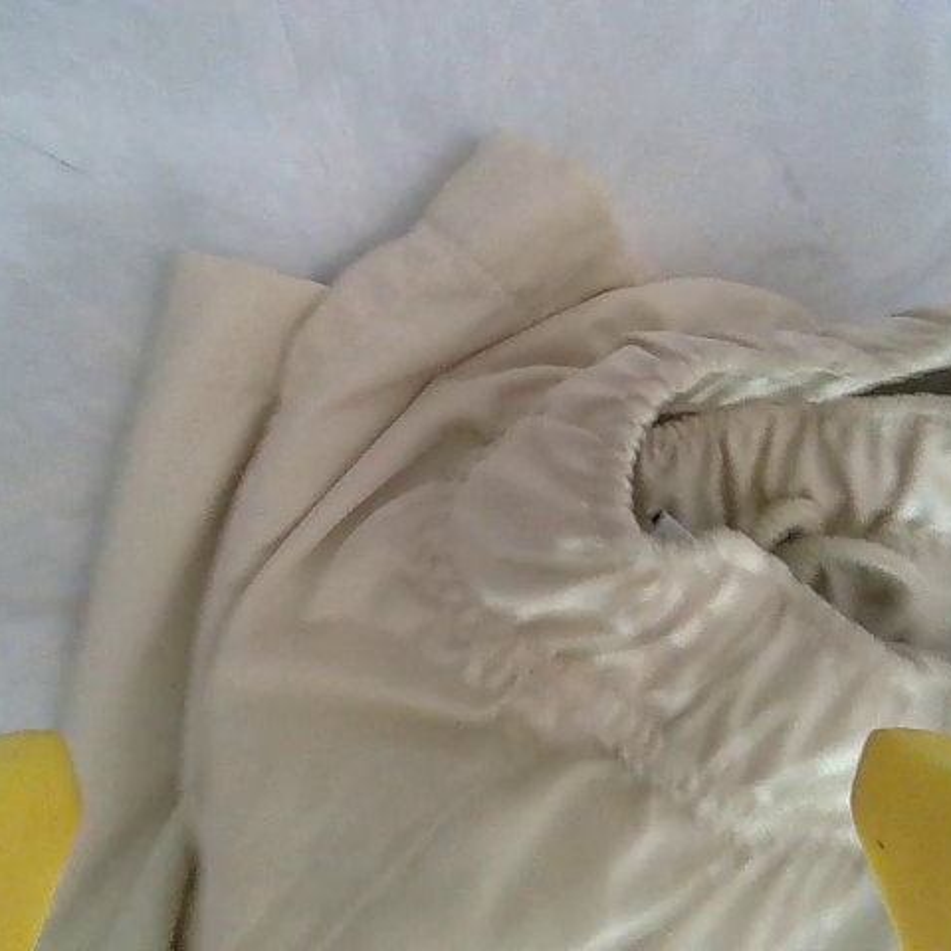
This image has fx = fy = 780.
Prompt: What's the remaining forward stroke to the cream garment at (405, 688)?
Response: 1.4 inches.

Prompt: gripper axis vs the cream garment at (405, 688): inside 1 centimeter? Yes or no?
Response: No.

